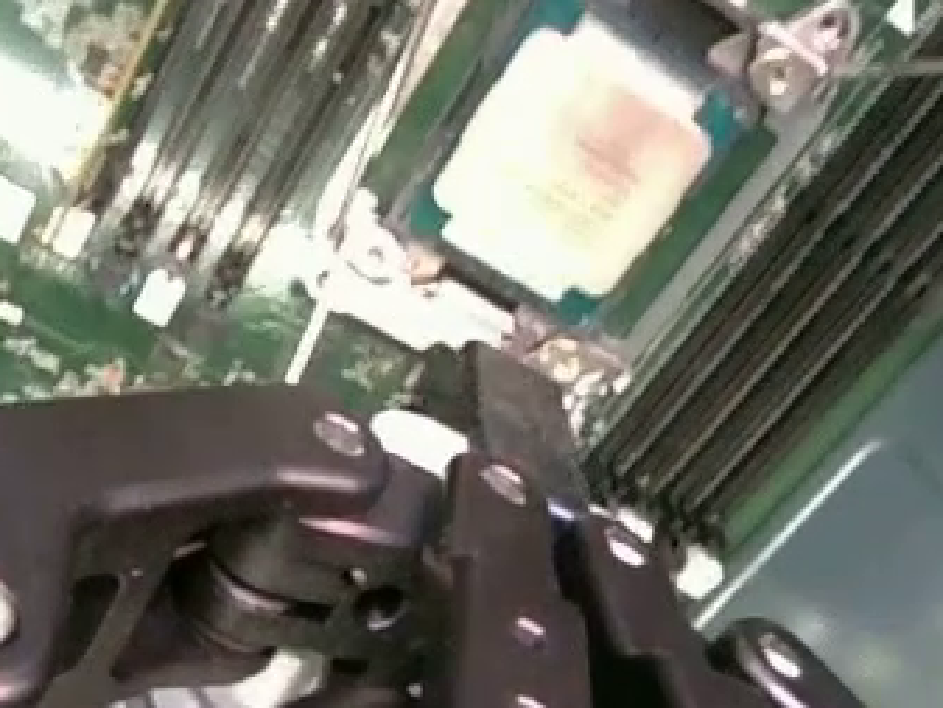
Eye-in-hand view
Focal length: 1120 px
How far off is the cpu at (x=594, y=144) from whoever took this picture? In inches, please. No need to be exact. approx. 8 in
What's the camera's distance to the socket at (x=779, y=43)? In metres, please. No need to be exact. approx. 0.21 m
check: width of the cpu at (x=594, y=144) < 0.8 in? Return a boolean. false
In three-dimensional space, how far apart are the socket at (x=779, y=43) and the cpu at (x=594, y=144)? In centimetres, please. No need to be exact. approx. 4 cm
